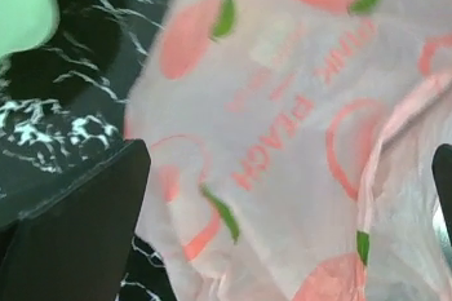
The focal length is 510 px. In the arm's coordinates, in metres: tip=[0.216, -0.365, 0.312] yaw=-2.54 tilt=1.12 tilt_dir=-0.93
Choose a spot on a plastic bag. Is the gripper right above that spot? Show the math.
Plastic bag: pixel (368, 16)
Going straight down, the gripper lands at: (313, 186)
Error right in the image ≈ 0.038 m
Error up in the image ≈ 0.126 m
Image right, in the arm's axes = (cos(yaw), sin(yaw)) = (cos(-2.54), sin(-2.54)) = (-0.824, -0.566)
Image up, in the arm's axes = (-sin(yaw), cos(yaw)) = (0.566, -0.824)
Move = error right × image right + error up × image up = 0.038 × (-0.824, -0.566) + 0.126 × (0.566, -0.824) = (0.040, -0.125) m
New position = tip + move = (0.216, -0.365) + (0.040, -0.125) = (0.256, -0.490) m
Length of the move = √(0.040² + (-0.125)²) = 0.131 m
Lined up (within 0.02 m)? 0.131 ≥ 0.02, so no
